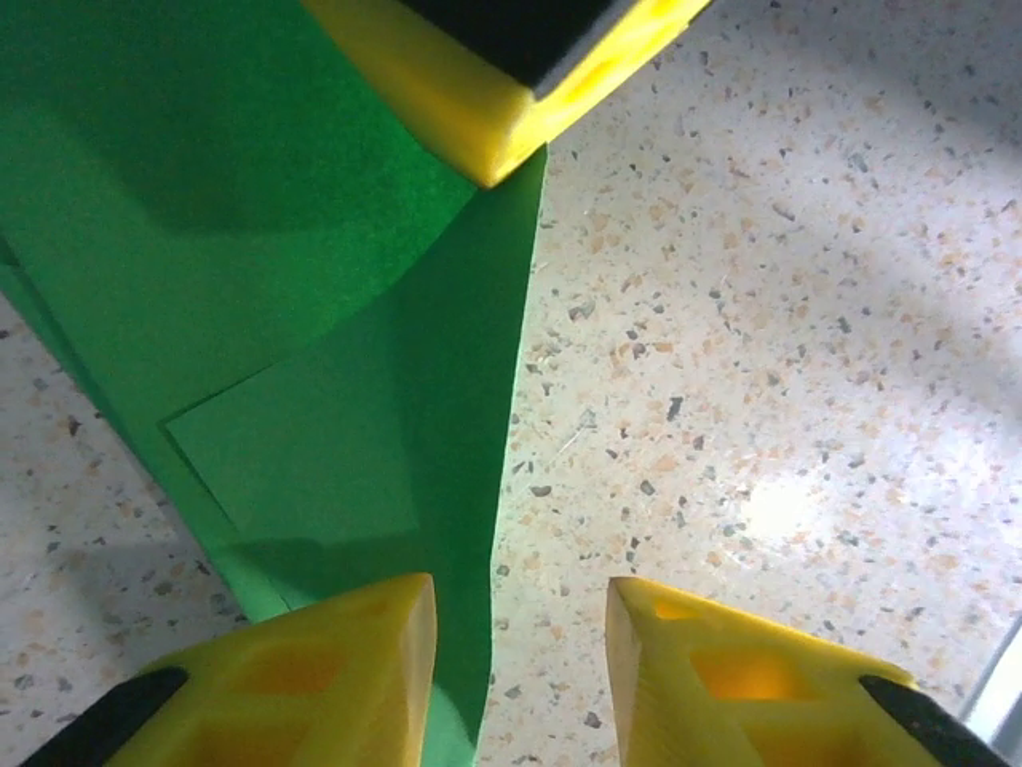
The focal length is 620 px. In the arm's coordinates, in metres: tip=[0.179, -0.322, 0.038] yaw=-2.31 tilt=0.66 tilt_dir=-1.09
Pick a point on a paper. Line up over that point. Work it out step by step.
Paper: pixel (288, 320)
Where the gripper would land: (484, 580)
Error right in the picture: about -0.037 m
Error up in the picture: about 0.047 m
Picture right, in the arm's axes = (cos(yaw), sin(yaw)) = (cos(-2.31), sin(-2.31)) = (-0.674, -0.739)
Picture up, in the arm's axes = (-sin(yaw), cos(yaw)) = (0.739, -0.674)
Move = error right * picture right + error up * picture up = -0.037 * (-0.674, -0.739) + 0.047 * (0.739, -0.674) = (0.060, -0.004) m
Goal = tip + move = (0.179, -0.322) + (0.060, -0.004) = (0.239, -0.326) m
Distance to move = sqrt(0.060^2 + (-0.004)^2) = 0.060 m
Lined up to begin with (within 0.02 m)? 0.060 >= 0.02, so no
